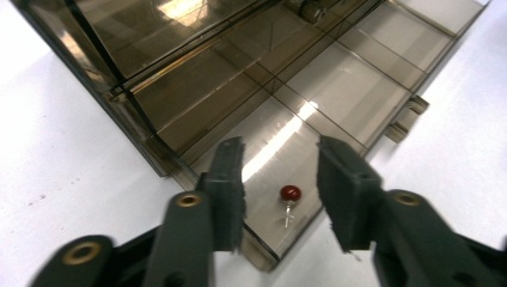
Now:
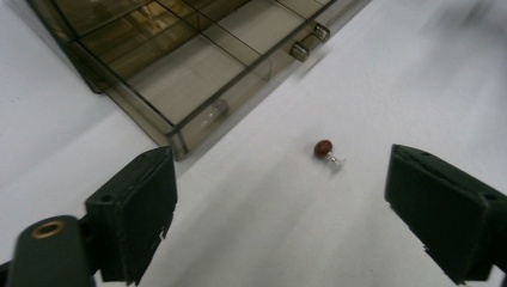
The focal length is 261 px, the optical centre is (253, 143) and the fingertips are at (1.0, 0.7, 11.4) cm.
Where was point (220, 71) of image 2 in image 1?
[297, 145]
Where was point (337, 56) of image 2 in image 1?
[428, 125]
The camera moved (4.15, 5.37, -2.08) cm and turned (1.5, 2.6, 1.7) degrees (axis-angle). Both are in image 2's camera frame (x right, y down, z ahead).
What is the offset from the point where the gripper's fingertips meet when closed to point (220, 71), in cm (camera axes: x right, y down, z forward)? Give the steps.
Same point in image 1: (297, 145)
Lens distortion: small
With the camera's turn undone = (297, 145) rotated by (-1.5, -2.6, -1.7) degrees = (285, 151)
Shift in y = 151 - 71 = 80 px
Pixels from centre = 151 - 143 = 8 px
Depth = (focal length * move down - pixels from centre * move ahead) / shift = (261 * 5.37 - 8 * (-2.08)) / 80 = (1401.57 - (-16.64)) / 80 = 1418.21 / 80 = 17.7 cm
Right of the camera = (x - centre x) * depth / focal length = (220 - 253) * 17.7 / 261 = -2.2 cm
Down from the camera = (y - centre y) * depth / focal length = (71 - 143) * 17.7 / 261 = -4.9 cm
From the fingertips = (right, down, depth) - fingertips = (-2.2, -4.9, 17.7) - (1.0, 0.7, 11.4) = (-3.2, -5.6, 6.3) cm
Between the fingers? no
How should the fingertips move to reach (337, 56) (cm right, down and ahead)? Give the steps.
Same point in image 1: (428, 125)
Lens distortion: small
With the camera's turn undone = (428, 125) rotated by (-1.5, -2.6, -1.7) degrees = (411, 127)
Shift in x = 411 - 337 = 74 px
Pixels from centre = 411 - 253 = 158 px
Depth = (focal length * move right - pixels from centre * move ahead) / shift = (261 * 4.15 - 158 * (-2.08)) / 74 = (1083.15 - (-328.64)) / 74 = 1411.79 / 74 = 19.1 cm
Right of the camera = (x - centre x) * depth / focal length = (337 - 253) * 19.1 / 261 = 6.1 cm
Down from the camera = (y - centre y) * depth / focal length = (56 - 143) * 19.1 / 261 = -6.4 cm
From the fingertips = (right, down, depth) - fingertips = (6.1, -6.4, 19.1) - (1.0, 0.7, 11.4) = (5.1, -7.1, 7.7) cm
Between the fingers? no
